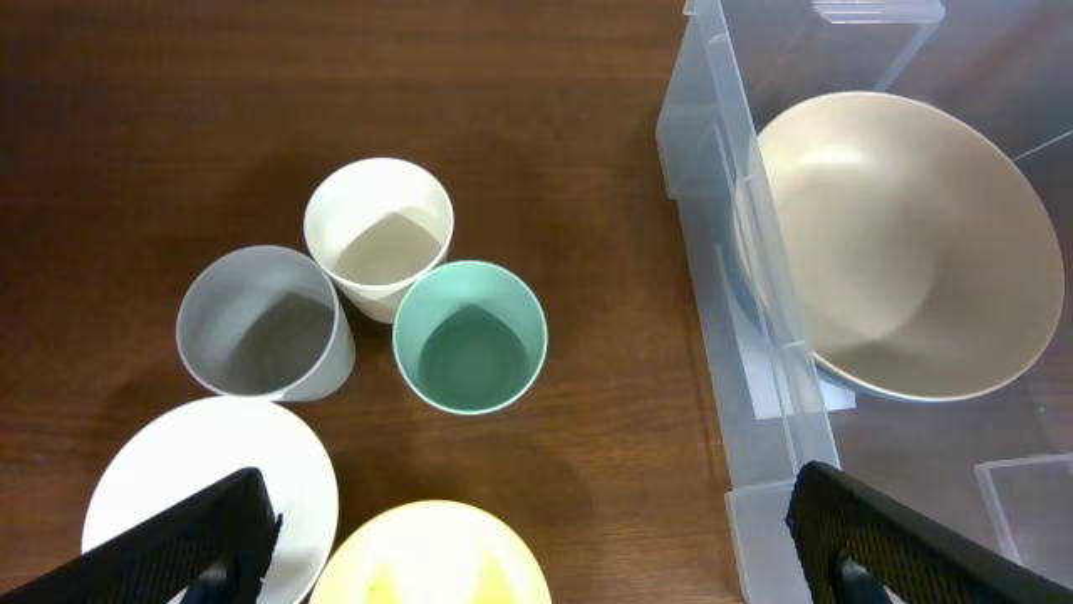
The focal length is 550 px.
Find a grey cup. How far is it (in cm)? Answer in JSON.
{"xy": [262, 329], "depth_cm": 32.3}
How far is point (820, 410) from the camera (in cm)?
21.3
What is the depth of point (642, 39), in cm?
45.1
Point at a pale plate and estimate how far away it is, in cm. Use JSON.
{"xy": [222, 435], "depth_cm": 29.3}
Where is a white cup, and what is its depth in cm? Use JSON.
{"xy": [378, 210], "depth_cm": 33.0}
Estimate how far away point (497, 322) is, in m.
0.339
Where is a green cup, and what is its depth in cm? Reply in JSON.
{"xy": [471, 326], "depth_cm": 34.3}
